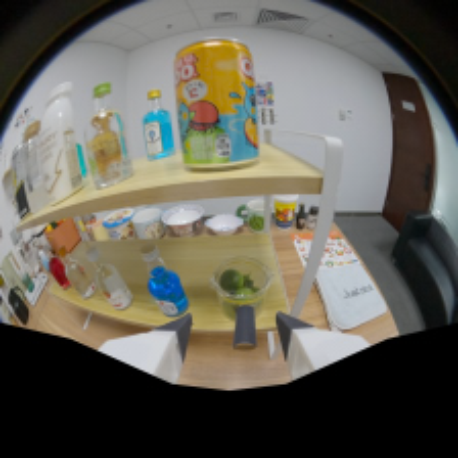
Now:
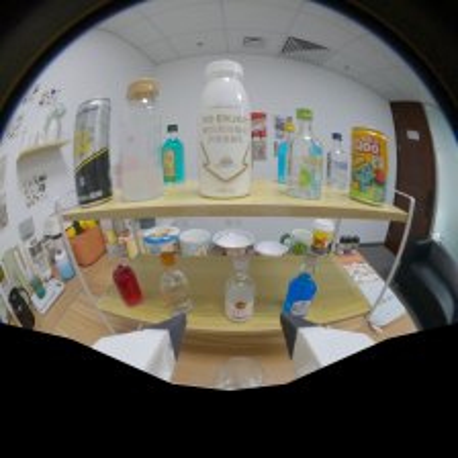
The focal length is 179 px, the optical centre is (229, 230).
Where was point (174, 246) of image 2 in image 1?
[130, 228]
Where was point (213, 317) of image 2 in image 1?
[104, 302]
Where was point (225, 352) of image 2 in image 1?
hidden
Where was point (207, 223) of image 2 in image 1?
hidden
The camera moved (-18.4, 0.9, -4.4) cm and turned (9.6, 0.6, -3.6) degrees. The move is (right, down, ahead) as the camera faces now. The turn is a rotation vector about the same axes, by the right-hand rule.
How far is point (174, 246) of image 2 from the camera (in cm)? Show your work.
In image 1: (130, 228)
Lens distortion: too large to triangulate
Depth by eye ~ 63.6 cm
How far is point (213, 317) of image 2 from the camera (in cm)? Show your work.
In image 1: (104, 302)
Lens distortion: too large to triangulate
Depth by eye ~ 23.5 cm
